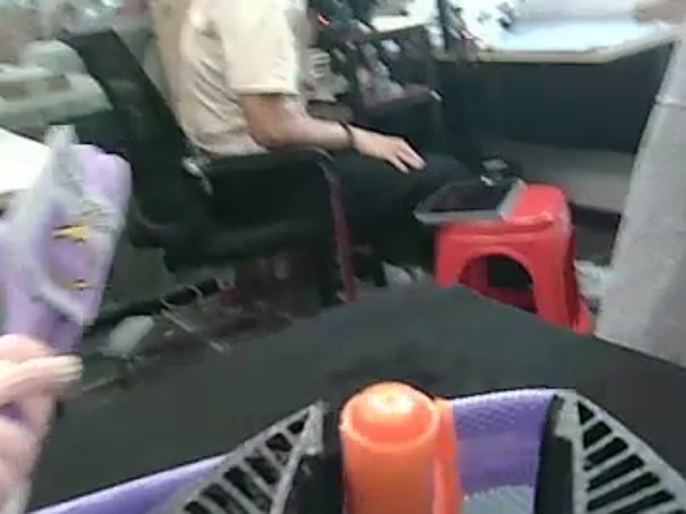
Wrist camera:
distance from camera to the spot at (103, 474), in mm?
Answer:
about 536 mm
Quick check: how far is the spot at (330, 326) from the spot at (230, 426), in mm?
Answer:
about 133 mm
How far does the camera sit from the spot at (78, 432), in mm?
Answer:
about 590 mm
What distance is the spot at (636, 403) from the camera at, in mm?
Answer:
about 497 mm
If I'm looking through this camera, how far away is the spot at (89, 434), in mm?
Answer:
about 584 mm
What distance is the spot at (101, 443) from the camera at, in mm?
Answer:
about 568 mm
